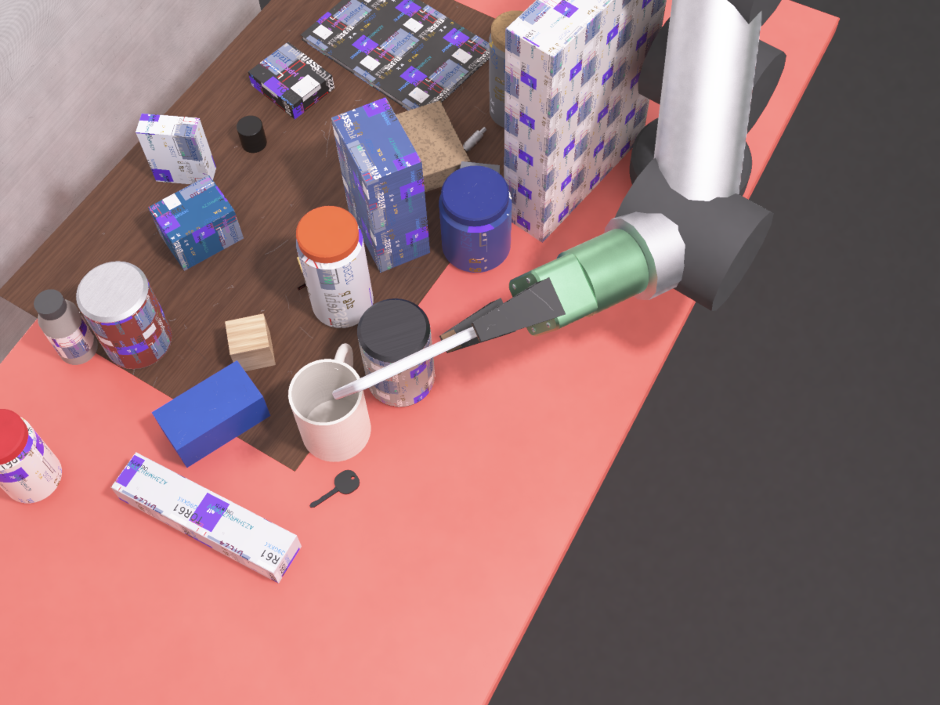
(1) Distance from camera to the box at pixel 291,80 minus distance to the point at 67,602: what is it, in cm? Answer in JSON.
Solution: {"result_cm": 28}
(2) Distance from camera to the point at 122,147 minus distance to the point at 554,238: what is it, in cm? Answer in JSON.
Solution: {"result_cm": 58}
(3) Distance from camera to the point at 375,88 minus distance to the bottle at pixel 65,327: what is it, in cm? Answer in JSON.
Solution: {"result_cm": 24}
(4) Distance from camera to the point at 809,360 minus distance to the jar at pixel 334,265: what is it, in cm? Answer in JSON.
Solution: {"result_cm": 115}
(5) the depth at the mug at pixel 325,408, in cm? Answer in JSON.
Solution: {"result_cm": 126}
